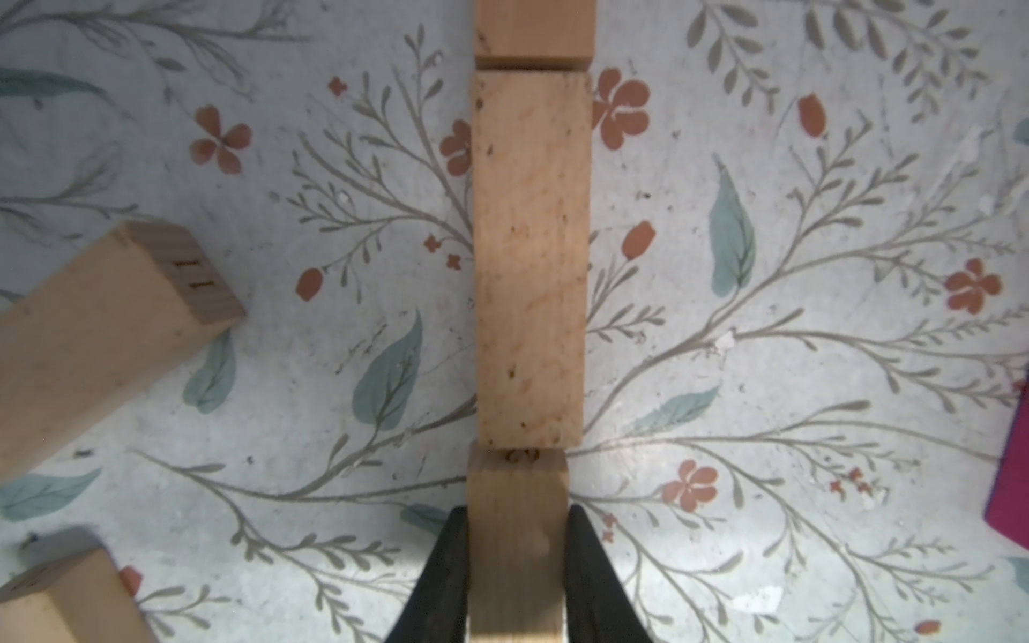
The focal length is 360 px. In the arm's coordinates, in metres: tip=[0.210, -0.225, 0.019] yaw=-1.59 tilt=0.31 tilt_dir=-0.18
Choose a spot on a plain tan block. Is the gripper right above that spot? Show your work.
Plain tan block: pixel (530, 108)
Where the gripper would land: (514, 523)
Gap right in the picture ≈ 0.002 m
Gap up in the picture ≈ 0.092 m
Picture right, in the arm's axes = (cos(yaw), sin(yaw)) = (cos(-1.59), sin(-1.59)) = (-0.019, -1.000)
Picture up, in the arm's axes = (-sin(yaw), cos(yaw)) = (1.000, -0.019)
Move = gap right × picture right + gap up × picture up = 0.002 × (-0.019, -1.000) + 0.092 × (1.000, -0.019) = (0.092, -0.004) m
New position = tip + move = (0.210, -0.225) + (0.092, -0.004) = (0.302, -0.229) m
Length of the move = √(0.092² + (-0.004)²) = 0.092 m
Lined up (within 0.02 m)? 0.092 ≥ 0.02, so no
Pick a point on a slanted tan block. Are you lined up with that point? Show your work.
Slanted tan block: pixel (530, 34)
Where the gripper would land: (514, 523)
Gap right in the picture ≈ 0.003 m
Gap up in the picture ≈ 0.105 m
Picture right, in the arm's axes = (cos(yaw), sin(yaw)) = (cos(-1.59), sin(-1.59)) = (-0.019, -1.000)
Picture up, in the arm's axes = (-sin(yaw), cos(yaw)) = (1.000, -0.019)
Move = gap right × picture right + gap up × picture up = 0.003 × (-0.019, -1.000) + 0.105 × (1.000, -0.019) = (0.105, -0.005) m
New position = tip + move = (0.210, -0.225) + (0.105, -0.005) = (0.315, -0.230) m
Length of the move = √(0.105² + (-0.005)²) = 0.105 m
Lined up (within 0.02 m)? 0.105 ≥ 0.02, so no
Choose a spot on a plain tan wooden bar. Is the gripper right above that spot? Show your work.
Plain tan wooden bar: pixel (130, 309)
Where the gripper would land: (514, 523)
Gap right in the picture ≈ -0.082 m
Gap up in the picture ≈ 0.055 m
Picture right, in the arm's axes = (cos(yaw), sin(yaw)) = (cos(-1.59), sin(-1.59)) = (-0.019, -1.000)
Picture up, in the arm's axes = (-sin(yaw), cos(yaw)) = (1.000, -0.019)
Move = gap right × picture right + gap up × picture up = -0.082 × (-0.019, -1.000) + 0.055 × (1.000, -0.019) = (0.057, 0.081) m
New position = tip + move = (0.210, -0.225) + (0.057, 0.081) = (0.267, -0.144) m
Length of the move = √(0.057² + 0.081²) = 0.099 m
Lined up (within 0.02 m)? 0.099 ≥ 0.02, so no
